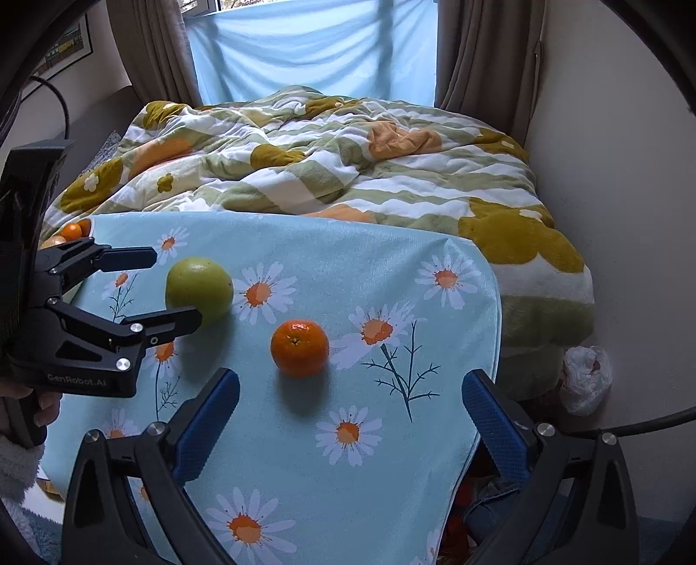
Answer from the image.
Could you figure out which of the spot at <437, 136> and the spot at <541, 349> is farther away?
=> spot at <437, 136>
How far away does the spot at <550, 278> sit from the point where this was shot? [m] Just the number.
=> 0.294
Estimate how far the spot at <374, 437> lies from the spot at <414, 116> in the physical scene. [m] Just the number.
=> 1.015
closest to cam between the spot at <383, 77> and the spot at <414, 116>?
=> spot at <414, 116>
